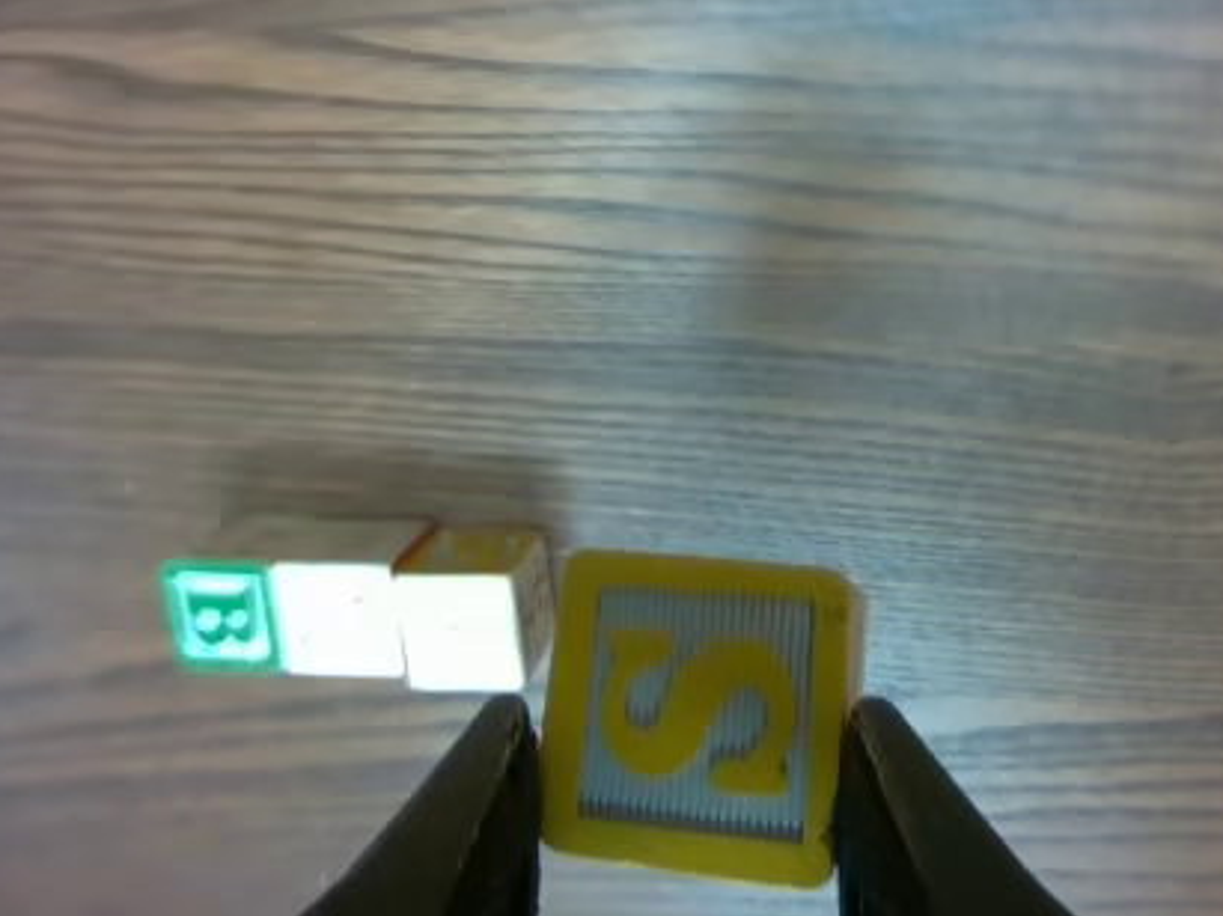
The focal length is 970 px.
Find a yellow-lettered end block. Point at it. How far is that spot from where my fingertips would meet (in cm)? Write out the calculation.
Where the fingertips would meet: at (685, 754), depth ≈ 9.5 cm
Yellow-lettered end block: at (706, 655), depth ≈ 9.7 cm
Ahead = object depth - fingertip depth = 9.7 - 9.5 = 0.2 cm
Right of the fingertips ≈ 0.2 cm
Down from the fingertips ≈ -0.9 cm
Total distance = √(ahead² + right² + down²) = √(0.2² + 0.2² + (-0.9)²) = 0.9 cm
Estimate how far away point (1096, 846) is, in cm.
25.6
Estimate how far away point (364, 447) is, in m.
0.252
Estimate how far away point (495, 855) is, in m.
0.075
